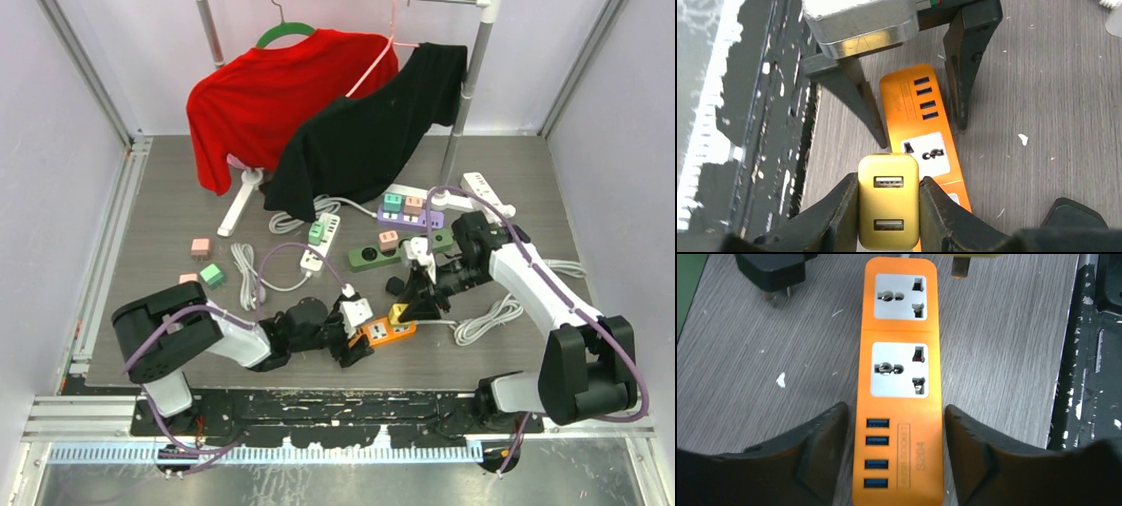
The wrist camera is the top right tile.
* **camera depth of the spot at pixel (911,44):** 31.1 centimeters
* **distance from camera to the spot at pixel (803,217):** 9.2 centimeters
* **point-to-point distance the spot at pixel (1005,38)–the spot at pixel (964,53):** 11.4 centimeters
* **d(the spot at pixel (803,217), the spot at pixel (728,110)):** 28.1 centimeters
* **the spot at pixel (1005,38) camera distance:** 29.4 centimeters
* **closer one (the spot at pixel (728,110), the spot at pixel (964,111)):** the spot at pixel (964,111)
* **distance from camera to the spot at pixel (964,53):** 20.0 centimeters
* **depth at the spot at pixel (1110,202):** 23.9 centimeters
